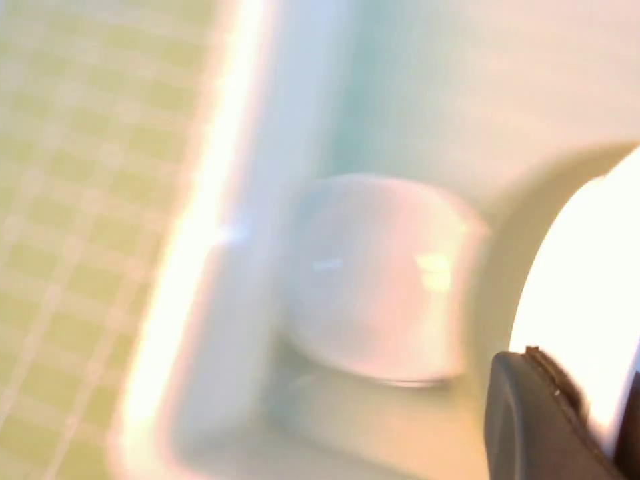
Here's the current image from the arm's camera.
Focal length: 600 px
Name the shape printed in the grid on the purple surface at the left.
The gridded surface is green, not purple.
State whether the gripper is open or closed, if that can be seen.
It's unclear, because only part of the gripper is in view at the lower right.
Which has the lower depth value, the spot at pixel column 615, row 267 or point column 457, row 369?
I'd say the spot at pixel column 615, row 267.
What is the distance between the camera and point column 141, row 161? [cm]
Around 39.7cm.
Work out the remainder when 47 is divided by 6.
The remainder is 5.
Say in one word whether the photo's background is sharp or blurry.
Blurry
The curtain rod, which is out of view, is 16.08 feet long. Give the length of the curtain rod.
16.08 feet
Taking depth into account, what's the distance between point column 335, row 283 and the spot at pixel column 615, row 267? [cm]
Estimated: 25.3cm.
